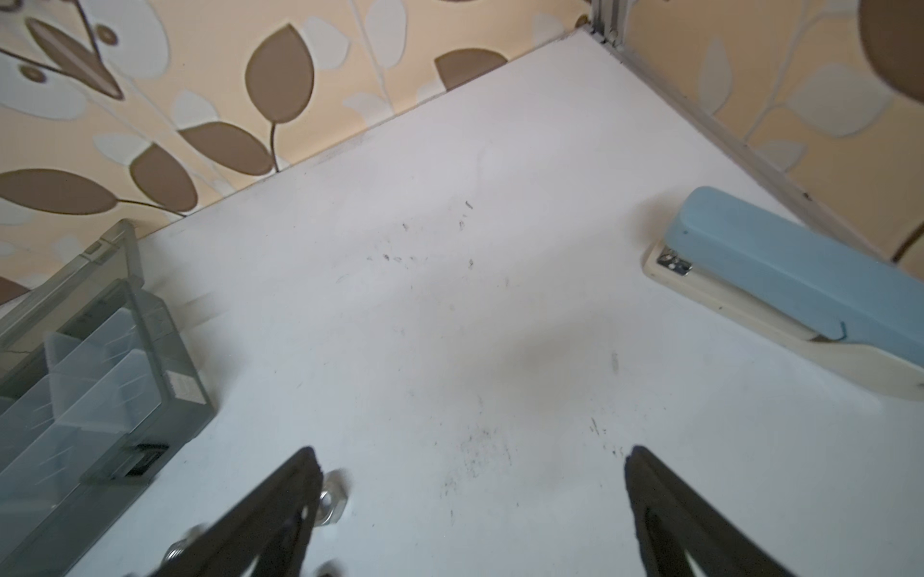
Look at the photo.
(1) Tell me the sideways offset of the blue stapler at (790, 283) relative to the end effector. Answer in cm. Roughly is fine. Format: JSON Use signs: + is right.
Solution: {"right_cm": 18}
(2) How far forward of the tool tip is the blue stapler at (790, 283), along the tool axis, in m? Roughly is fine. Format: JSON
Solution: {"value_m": 0.10}
